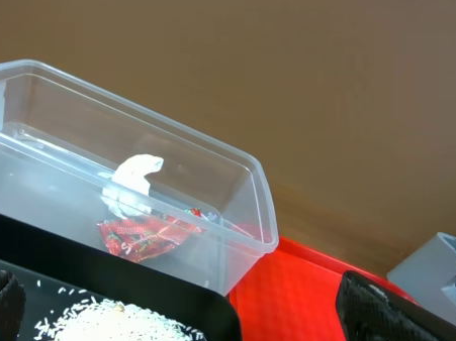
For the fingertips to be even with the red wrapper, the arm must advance 0.15 meters.
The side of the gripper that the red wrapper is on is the left.
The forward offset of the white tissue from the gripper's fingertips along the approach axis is 0.27 meters.
